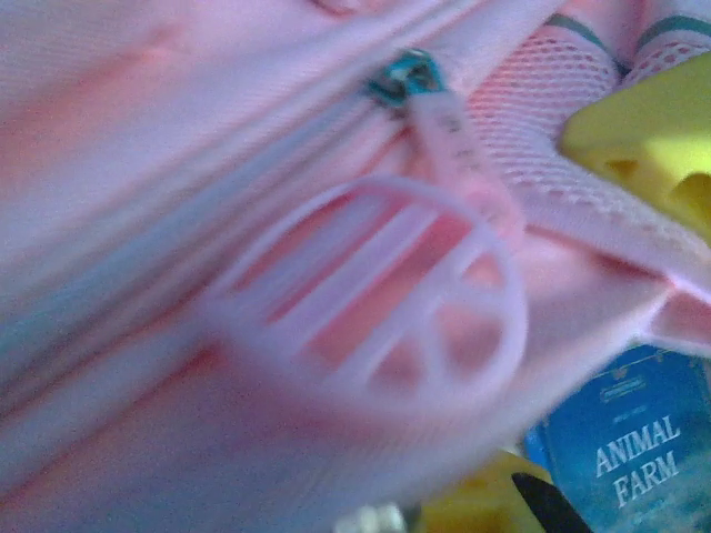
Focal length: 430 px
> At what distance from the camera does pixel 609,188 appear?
I'd estimate 8.9 centimeters.
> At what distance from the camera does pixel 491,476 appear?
I'd estimate 6.2 centimeters.
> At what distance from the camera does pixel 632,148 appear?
I'd estimate 8.3 centimeters.
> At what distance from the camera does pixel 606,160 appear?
I'd estimate 8.8 centimeters.
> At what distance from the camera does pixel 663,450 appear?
I'd estimate 24.9 centimeters.
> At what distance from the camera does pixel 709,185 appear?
I'd estimate 8.2 centimeters.
